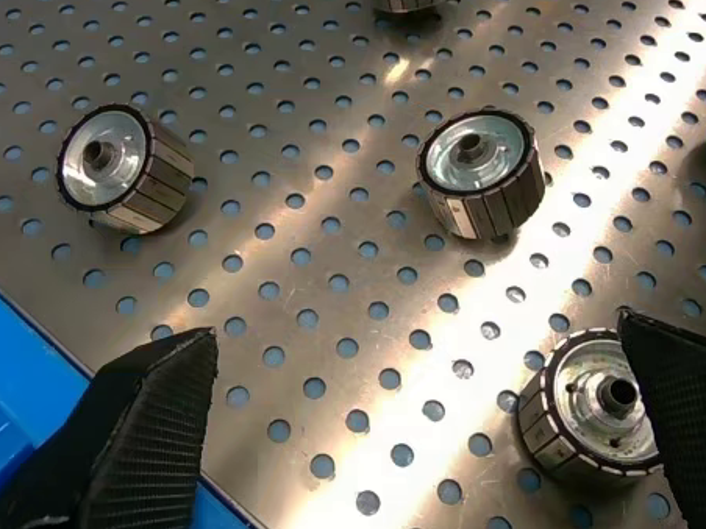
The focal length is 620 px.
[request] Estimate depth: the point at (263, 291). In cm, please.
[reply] Estimated at 22.3 cm.
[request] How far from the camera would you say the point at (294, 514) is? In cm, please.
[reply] 18.1 cm.
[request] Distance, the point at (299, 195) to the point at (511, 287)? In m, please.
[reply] approx 0.088 m
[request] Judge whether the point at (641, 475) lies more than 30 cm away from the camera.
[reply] No.
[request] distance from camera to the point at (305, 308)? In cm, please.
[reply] Estimated at 21.8 cm.
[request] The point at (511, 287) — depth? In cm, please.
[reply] The point at (511, 287) sits about 22.0 cm away.
